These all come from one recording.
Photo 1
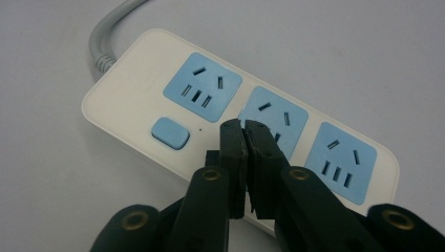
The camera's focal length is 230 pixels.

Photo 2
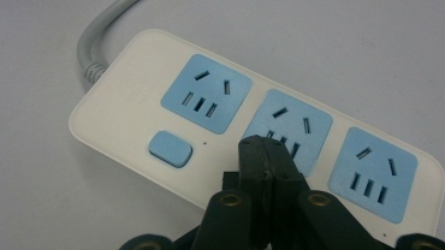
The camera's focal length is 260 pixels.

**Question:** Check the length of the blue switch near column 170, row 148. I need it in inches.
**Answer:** 0.7 in

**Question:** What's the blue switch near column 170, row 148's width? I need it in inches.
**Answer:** 0.5 in

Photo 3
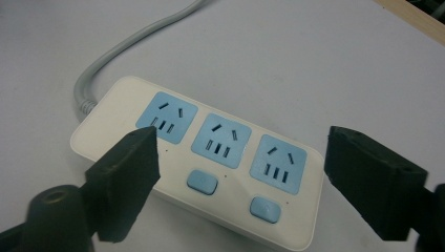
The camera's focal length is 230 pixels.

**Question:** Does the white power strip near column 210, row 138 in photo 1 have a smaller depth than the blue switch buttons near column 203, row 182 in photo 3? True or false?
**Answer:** true

